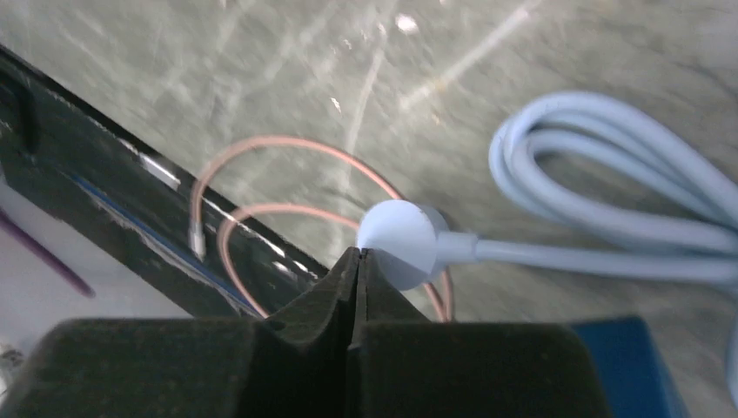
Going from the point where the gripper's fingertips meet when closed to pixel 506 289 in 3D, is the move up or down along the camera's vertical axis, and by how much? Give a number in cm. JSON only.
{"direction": "down", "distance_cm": 2.0}

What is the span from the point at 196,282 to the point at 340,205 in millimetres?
149

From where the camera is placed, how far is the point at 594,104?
12.2 centimetres

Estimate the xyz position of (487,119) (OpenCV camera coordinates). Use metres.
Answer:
(0.044, -0.034, 0.147)

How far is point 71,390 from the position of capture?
30 mm

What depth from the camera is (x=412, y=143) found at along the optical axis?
0.538ft

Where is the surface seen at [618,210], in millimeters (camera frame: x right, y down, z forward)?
(78, 1, 120)

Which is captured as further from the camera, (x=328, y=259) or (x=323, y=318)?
(x=328, y=259)

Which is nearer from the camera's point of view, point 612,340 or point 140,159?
point 612,340

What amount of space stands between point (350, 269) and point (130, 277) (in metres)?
0.286

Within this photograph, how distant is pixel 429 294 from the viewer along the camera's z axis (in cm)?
19.3

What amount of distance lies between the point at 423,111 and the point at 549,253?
2.91 inches

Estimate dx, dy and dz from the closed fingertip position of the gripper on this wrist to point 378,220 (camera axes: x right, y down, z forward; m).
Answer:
(0.007, -0.013, 0.002)

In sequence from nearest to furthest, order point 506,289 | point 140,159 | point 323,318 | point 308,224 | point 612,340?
point 323,318
point 612,340
point 506,289
point 308,224
point 140,159

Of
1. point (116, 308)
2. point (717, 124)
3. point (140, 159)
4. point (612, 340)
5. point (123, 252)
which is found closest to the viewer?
point (717, 124)

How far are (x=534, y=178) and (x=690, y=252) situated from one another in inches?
2.08

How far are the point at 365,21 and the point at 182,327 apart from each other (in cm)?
14.5

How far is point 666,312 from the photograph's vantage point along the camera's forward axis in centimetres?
15.1

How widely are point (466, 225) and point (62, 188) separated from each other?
1.037 feet

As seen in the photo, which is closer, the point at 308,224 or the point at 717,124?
the point at 717,124

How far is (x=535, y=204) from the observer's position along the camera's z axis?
147 millimetres

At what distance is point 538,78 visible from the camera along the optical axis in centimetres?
13.4

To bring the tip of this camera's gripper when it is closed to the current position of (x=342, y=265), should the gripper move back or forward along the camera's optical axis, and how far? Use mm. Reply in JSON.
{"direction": "back", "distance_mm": 30}

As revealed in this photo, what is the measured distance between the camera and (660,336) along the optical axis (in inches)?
6.14

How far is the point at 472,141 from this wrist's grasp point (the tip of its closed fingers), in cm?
6.4

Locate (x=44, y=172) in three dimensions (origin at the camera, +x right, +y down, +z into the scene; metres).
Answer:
(-0.263, -0.027, 0.297)

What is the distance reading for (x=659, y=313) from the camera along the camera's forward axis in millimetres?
152
